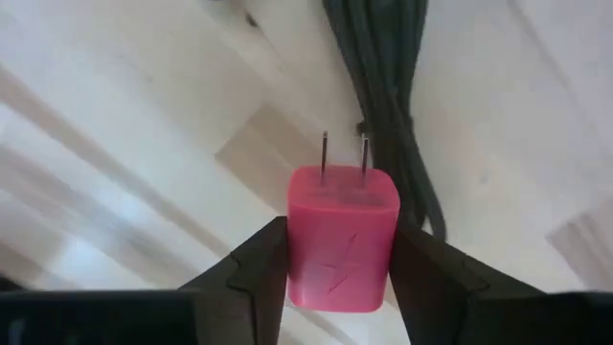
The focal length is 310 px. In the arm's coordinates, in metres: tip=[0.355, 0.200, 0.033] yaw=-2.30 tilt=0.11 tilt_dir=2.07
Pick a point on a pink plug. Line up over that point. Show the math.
Pink plug: pixel (343, 200)
Going straight down, the gripper lands at: (338, 227)
Error right in the image ≈ 0.000 m
Error up in the image ≈ 0.018 m
Image right, in the arm's axes = (cos(yaw), sin(yaw)) = (cos(-2.30), sin(-2.30)) = (-0.666, -0.746)
Image up, in the arm's axes = (-sin(yaw), cos(yaw)) = (0.746, -0.666)
Move = error right · image right + error up · image up = 0.000 · (-0.666, -0.746) + 0.018 · (0.746, -0.666) = (0.013, -0.012) m
Goal = tip + move = (0.355, 0.200) + (0.013, -0.012) = (0.368, 0.188) m
Distance to move = √(0.013² + (-0.012)²) = 0.018 m
Lined up to begin with (within 0.02 m)? 0.018 < 0.02, so yes
